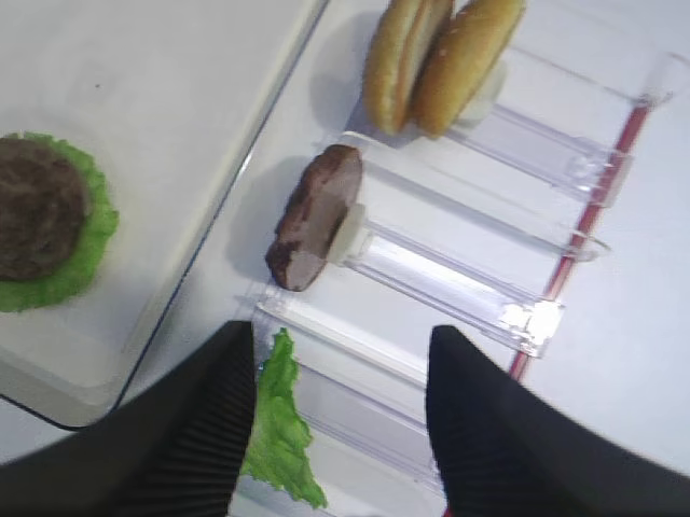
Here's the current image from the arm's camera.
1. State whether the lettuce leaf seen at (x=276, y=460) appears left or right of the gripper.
left
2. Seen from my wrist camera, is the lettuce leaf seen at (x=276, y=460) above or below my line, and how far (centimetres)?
down by 14.4
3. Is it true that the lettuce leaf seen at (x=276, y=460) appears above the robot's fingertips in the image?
no
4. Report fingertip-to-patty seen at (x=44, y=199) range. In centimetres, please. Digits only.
27.9
